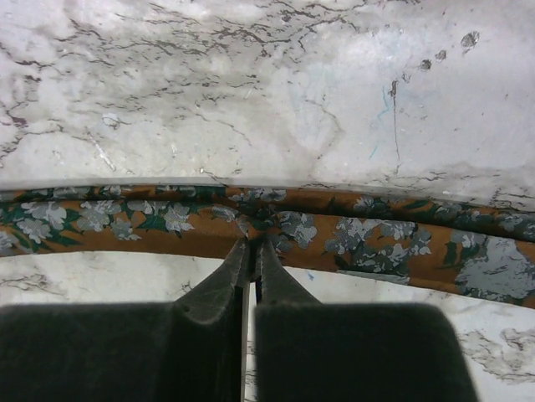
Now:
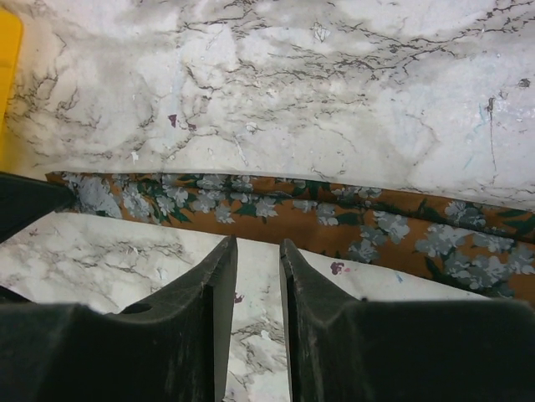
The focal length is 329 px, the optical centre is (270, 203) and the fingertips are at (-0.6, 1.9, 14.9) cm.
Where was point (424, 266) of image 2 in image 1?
[333, 262]
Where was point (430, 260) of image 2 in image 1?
[339, 256]
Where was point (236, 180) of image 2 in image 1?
[102, 194]
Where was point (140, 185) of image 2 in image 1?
out of view
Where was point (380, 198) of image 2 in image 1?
[285, 200]
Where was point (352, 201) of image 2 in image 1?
[254, 206]
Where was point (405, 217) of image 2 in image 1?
[310, 215]
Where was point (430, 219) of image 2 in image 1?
[337, 213]
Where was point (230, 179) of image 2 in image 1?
[94, 193]
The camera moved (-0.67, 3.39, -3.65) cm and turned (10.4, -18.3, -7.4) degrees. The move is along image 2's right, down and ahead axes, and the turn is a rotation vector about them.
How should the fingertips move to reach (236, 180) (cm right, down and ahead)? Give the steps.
In image 1: (102, 194)
Lens distortion: small
Corrected for the turn = (102, 194) rotated by (-10.4, 18.3, 7.4) degrees = (217, 239)
Parallax in y = 239 - 180 = 59 px
Pixels from centre = 239 - 203 = 36 px
Depth = (focal length × move down - pixels from centre × move ahead) / parallax = (329 × 3.39 - 36 × (-3.65)) / 59 = (1115.31 - (-131.4)) / 59 = 1246.71 / 59 = 21.1 cm
Right of the camera = (x - centre x) × depth / focal length = (236 - 270) × 21.1 / 329 = -2.2 cm
Down from the camera = (y - centre y) × depth / focal length = (180 - 203) × 21.1 / 329 = -1.5 cm
Offset = (right, down, depth) - fingertips = (-2.2, -1.5, 21.1) - (-0.6, 1.9, 14.9) = (-1.6, -3.4, 6.2) cm
Would closing now pinch that exact spot? no
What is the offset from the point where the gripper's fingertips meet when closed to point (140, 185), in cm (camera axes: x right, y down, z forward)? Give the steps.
In image 1: out of view, so can't triangulate
Depth ≈ 23.4 cm
Right of the camera = (x - centre x) × depth / focal length = (140 - 270) × 23.4 / 329 = -9.2 cm
Down from the camera = (y - centre y) × depth / focal length = (185 - 203) × 23.4 / 329 = -1.3 cm
Offset = (right, down, depth) - fingertips = (-9.2, -1.3, 23.4) - (-0.6, 1.9, 14.9) = (-8.6, -3.2, 8.5) cm
Would closing now pinch that exact spot? no
